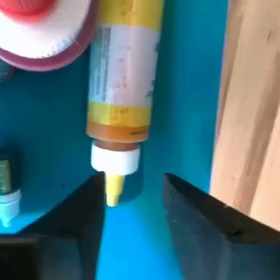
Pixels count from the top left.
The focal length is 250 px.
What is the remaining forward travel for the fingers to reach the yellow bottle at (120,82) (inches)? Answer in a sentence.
Depth-wise, along the approach, the yellow bottle at (120,82) lies in front of the fingers by 0.6 in.
